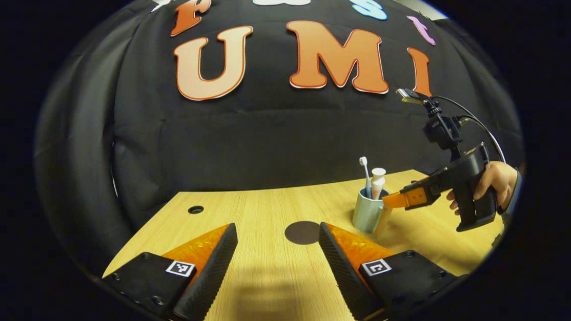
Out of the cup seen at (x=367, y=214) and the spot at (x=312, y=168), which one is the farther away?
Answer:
The spot at (x=312, y=168).
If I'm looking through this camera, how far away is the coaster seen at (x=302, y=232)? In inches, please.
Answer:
Roughly 13.3 inches.
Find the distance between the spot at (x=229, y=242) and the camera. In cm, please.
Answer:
Roughly 11.8 centimetres.
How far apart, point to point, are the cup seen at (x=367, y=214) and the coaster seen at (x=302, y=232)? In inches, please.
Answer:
Roughly 6.0 inches.
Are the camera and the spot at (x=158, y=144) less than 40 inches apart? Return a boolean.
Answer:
True
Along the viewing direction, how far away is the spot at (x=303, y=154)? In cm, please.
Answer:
Roughly 60.3 centimetres.
